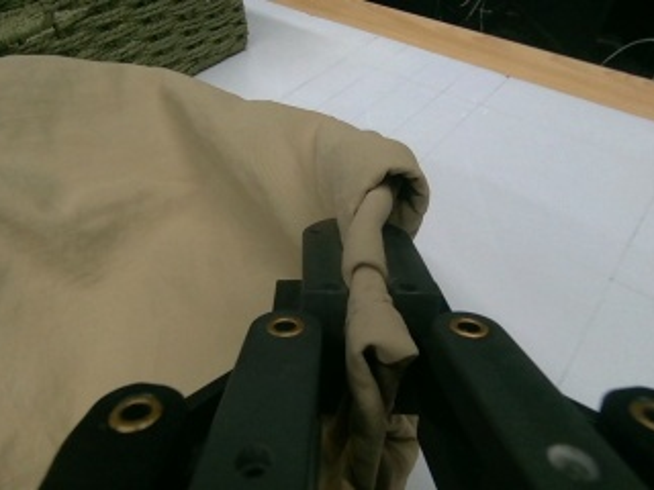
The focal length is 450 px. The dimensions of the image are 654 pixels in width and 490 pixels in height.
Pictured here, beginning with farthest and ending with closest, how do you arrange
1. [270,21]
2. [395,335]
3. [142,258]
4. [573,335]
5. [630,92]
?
[270,21], [630,92], [573,335], [142,258], [395,335]

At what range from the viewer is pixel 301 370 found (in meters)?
0.063

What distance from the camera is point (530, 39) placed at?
5.595ft

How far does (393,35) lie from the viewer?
0.436 meters

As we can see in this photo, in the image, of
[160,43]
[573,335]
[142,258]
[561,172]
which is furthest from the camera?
[160,43]

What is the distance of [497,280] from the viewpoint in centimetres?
22.1

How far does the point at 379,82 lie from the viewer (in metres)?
0.343

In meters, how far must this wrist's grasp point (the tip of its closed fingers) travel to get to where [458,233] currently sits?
0.144

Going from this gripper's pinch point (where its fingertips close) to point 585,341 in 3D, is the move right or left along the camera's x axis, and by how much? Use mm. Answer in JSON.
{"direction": "right", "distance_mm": 108}

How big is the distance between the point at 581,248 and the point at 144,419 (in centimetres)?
23.6

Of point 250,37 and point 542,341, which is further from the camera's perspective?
point 250,37

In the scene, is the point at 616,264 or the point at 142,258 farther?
the point at 616,264

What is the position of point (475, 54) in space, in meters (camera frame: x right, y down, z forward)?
(0.136, -0.175, 0.409)

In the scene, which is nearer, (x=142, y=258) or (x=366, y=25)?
(x=142, y=258)

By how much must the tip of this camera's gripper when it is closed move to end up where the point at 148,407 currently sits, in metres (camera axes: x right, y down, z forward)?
(-0.030, 0.016, -0.053)

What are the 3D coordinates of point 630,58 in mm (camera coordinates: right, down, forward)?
(1004, -620, 1484)

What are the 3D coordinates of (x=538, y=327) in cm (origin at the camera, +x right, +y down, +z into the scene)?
(9.6, 3.8, 20.4)

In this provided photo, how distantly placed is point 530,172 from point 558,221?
4.1 cm

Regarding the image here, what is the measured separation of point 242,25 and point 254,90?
7.2 centimetres

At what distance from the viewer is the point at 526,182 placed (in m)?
0.266

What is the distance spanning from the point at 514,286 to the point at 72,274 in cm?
19.9

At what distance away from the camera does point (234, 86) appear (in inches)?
13.54

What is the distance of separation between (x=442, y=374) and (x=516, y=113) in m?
0.292

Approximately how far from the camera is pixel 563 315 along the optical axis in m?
0.208

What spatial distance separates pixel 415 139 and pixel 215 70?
18.0 cm

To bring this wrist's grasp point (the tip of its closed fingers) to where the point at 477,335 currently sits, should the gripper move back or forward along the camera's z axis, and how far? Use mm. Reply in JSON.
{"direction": "back", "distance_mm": 43}

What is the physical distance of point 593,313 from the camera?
0.208 meters
